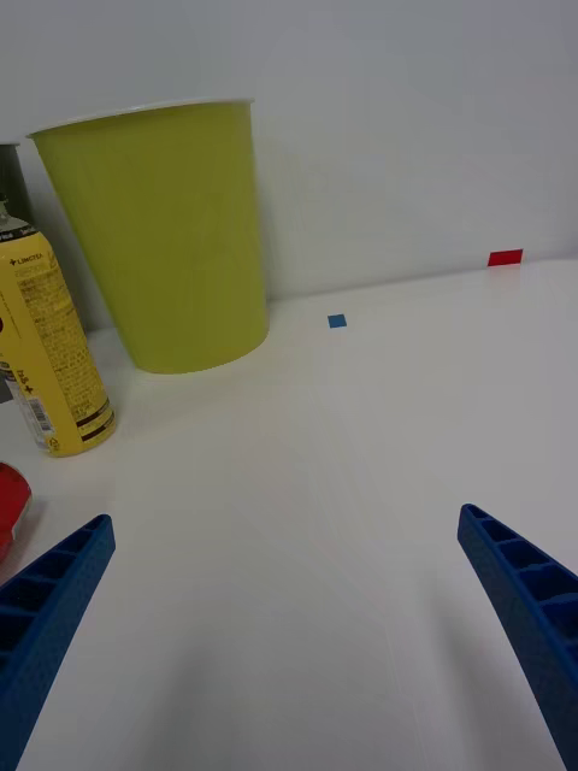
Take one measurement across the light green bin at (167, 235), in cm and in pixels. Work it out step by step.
Actual span ≈ 22.9 cm
Opposite edges: (138, 111), (173, 374)
Apparent span = √((173 - 138)² + (374 - 111)²) = 265 px
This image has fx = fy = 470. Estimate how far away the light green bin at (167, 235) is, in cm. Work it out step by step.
Distance = focal length × actual span / apparent span = 470 × 22.9 / 265 = 40.6 cm
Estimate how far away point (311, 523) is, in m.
0.271
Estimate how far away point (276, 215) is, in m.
0.573
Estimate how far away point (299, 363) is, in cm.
45.4
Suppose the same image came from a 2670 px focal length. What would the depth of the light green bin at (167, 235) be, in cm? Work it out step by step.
Distance = focal length × actual span / apparent span = 2670 × 22.9 / 265 = 230.7 cm
